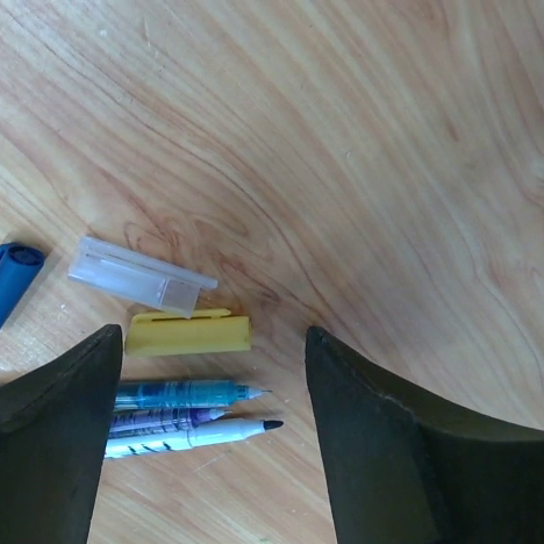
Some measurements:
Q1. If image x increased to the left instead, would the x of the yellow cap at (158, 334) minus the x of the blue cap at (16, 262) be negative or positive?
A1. Negative.

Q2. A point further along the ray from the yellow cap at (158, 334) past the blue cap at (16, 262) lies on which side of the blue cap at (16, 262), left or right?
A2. Left.

